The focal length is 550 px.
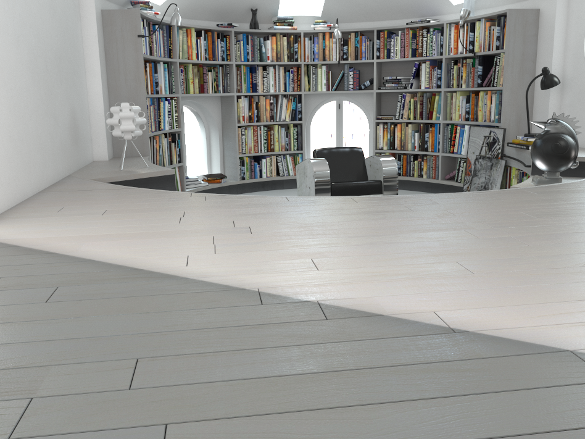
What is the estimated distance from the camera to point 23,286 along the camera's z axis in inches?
66.5

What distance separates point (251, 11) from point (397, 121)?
231 cm

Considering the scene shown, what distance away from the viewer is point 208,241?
7.08 feet

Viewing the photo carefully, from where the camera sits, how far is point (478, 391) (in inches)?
41.8

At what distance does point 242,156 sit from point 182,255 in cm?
509

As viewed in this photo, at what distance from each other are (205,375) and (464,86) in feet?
19.4

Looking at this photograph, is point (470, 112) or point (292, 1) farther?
point (292, 1)

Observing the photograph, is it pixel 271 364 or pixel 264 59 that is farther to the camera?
pixel 264 59

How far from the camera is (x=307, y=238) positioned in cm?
219

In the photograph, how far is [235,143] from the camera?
692 centimetres

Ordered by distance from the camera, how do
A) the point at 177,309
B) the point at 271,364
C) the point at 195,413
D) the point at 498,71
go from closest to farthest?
the point at 195,413
the point at 271,364
the point at 177,309
the point at 498,71

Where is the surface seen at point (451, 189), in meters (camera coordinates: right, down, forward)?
(1.92, -0.36, 6.64)

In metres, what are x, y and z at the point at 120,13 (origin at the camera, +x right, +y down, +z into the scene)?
(-1.59, -1.90, 4.98)

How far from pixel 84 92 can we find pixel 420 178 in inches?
163

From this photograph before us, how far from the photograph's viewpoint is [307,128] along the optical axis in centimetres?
772

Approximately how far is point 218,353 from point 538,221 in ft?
5.60

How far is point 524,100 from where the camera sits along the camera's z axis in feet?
18.9

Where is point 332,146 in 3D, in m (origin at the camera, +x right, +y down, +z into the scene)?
(2.36, -4.36, 32.34)

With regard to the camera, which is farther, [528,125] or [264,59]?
[264,59]

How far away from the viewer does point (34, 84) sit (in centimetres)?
337

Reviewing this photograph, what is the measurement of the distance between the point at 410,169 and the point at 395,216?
15.4ft

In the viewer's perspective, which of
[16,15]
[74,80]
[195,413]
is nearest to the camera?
[195,413]

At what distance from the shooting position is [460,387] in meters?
1.08
